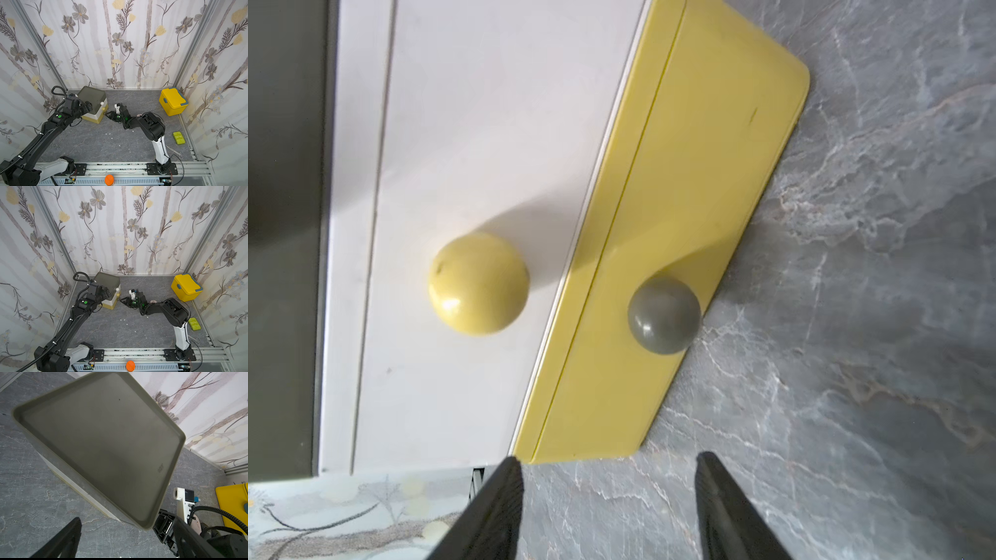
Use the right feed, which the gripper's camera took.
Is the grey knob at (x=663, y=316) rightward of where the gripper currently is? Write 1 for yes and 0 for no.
1
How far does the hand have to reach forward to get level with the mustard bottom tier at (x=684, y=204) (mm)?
63 mm
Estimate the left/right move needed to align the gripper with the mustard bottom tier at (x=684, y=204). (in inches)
right: 1.2 in
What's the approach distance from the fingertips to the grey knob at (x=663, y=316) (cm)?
4.2 cm
